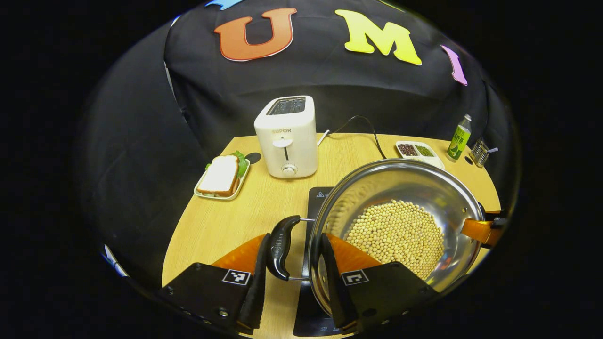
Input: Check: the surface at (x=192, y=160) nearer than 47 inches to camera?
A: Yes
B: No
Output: A
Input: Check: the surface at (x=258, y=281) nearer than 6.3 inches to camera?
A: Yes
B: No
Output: A
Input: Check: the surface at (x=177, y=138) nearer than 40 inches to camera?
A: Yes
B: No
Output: A
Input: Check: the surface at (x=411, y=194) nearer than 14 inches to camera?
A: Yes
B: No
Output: A
